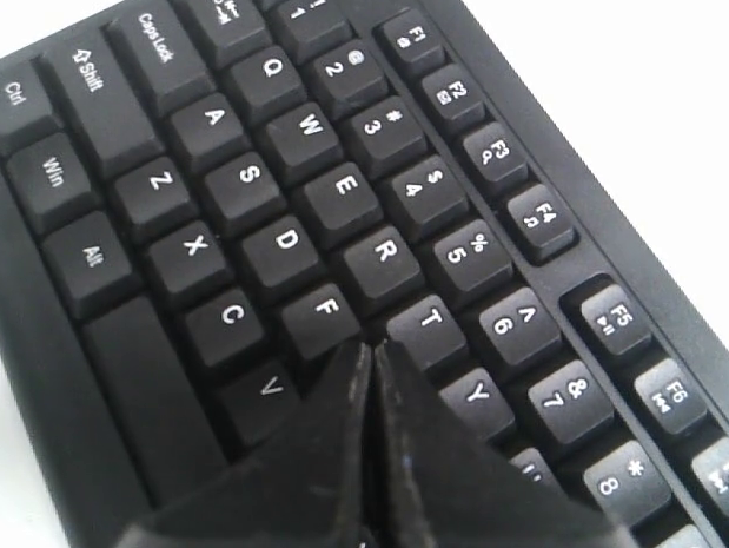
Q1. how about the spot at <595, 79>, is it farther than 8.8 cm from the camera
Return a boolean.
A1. true

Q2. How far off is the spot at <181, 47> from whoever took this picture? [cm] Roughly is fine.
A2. 15 cm

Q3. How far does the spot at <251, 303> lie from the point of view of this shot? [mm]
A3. 132 mm

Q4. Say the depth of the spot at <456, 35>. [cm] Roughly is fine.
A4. 15 cm

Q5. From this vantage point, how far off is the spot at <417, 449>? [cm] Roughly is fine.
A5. 8 cm

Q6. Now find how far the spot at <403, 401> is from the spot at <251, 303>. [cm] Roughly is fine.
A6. 5 cm

